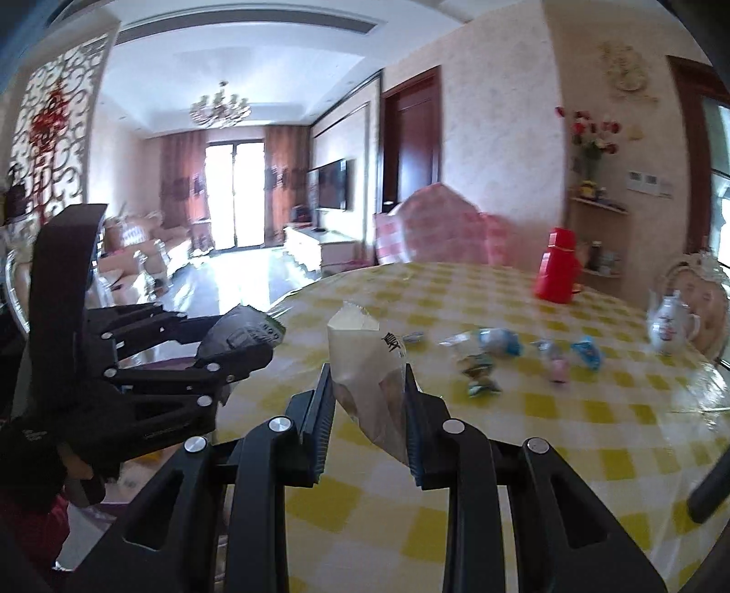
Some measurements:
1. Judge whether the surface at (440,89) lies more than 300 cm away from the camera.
No
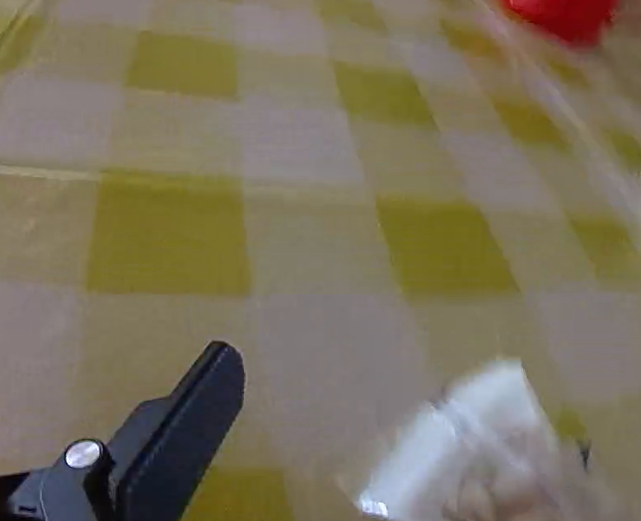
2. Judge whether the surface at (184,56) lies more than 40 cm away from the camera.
No
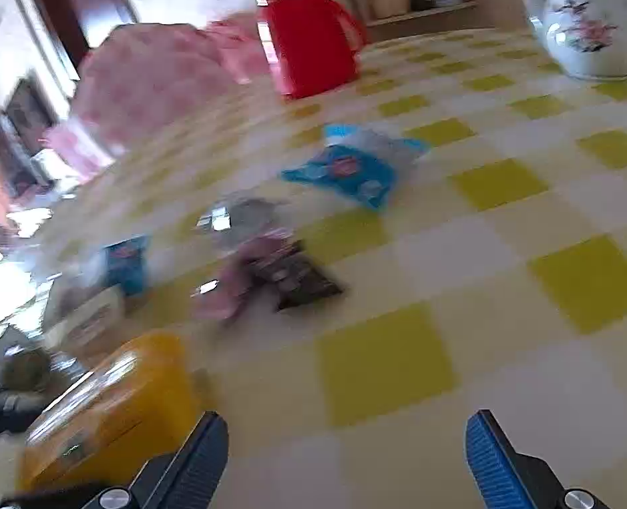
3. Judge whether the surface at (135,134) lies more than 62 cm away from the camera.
Yes
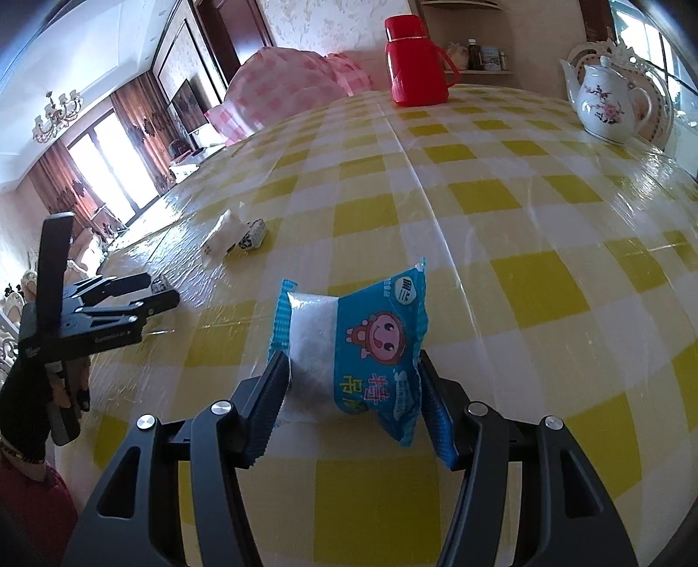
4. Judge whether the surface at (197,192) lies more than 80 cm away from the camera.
No
